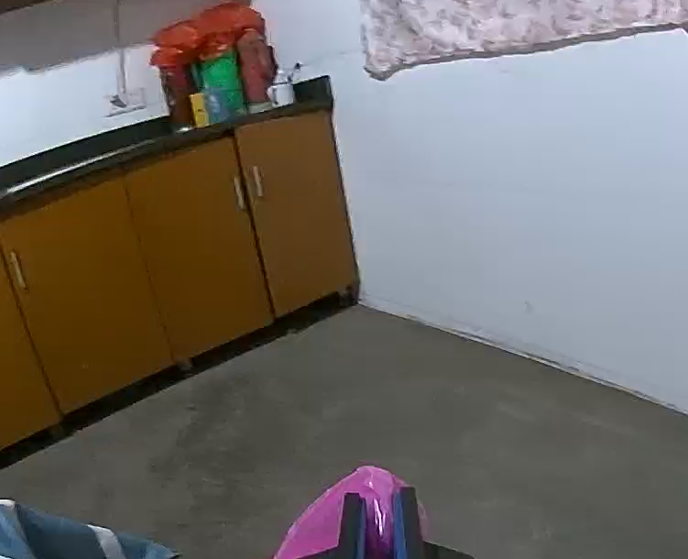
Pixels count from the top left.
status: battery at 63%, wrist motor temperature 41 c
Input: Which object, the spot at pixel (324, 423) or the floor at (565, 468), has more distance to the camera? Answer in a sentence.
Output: The spot at pixel (324, 423) is further.
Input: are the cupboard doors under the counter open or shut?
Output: shut
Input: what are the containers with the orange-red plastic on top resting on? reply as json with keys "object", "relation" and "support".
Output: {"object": "containers", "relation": "on", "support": "countertop"}
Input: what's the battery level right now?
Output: 63%
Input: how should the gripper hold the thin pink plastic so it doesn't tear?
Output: gently, with a light squeeze
